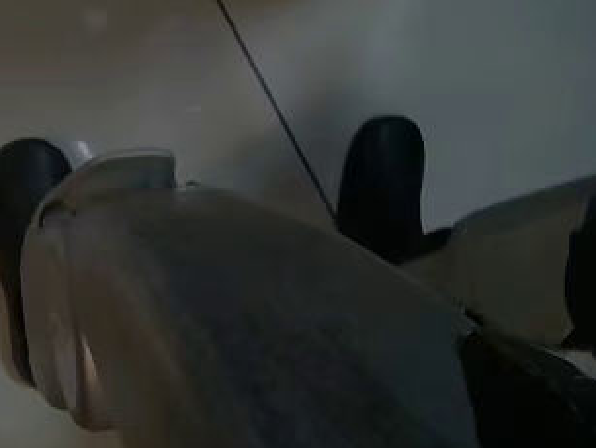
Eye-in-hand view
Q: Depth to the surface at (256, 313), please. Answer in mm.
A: 149
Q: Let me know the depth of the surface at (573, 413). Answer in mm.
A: 86
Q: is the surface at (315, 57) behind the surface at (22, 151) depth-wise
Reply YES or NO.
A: YES
